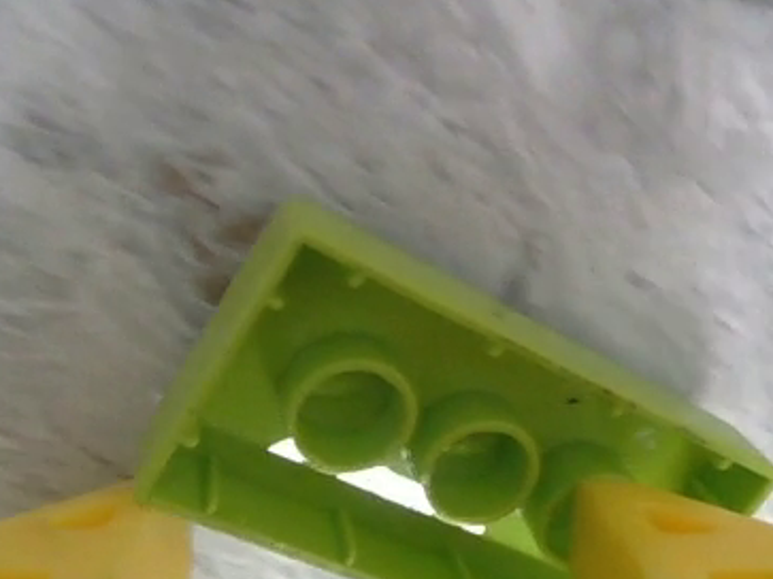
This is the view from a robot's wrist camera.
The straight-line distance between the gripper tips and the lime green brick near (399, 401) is 1.8 cm.
